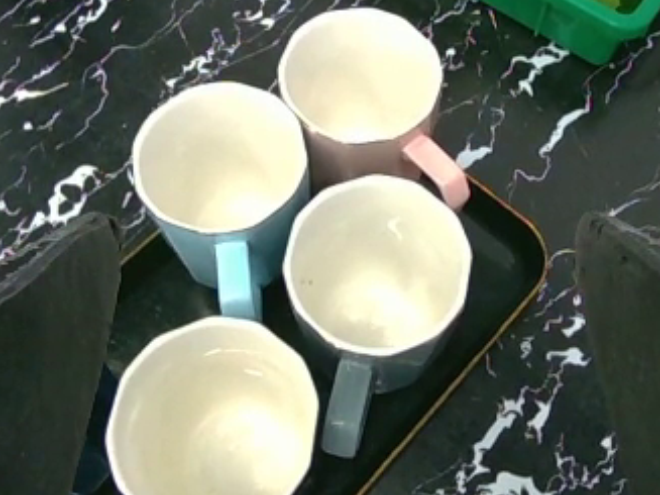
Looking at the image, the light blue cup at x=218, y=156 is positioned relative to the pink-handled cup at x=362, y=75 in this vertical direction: down.
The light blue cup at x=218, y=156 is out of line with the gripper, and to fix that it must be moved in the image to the right.
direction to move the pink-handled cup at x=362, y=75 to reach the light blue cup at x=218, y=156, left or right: left
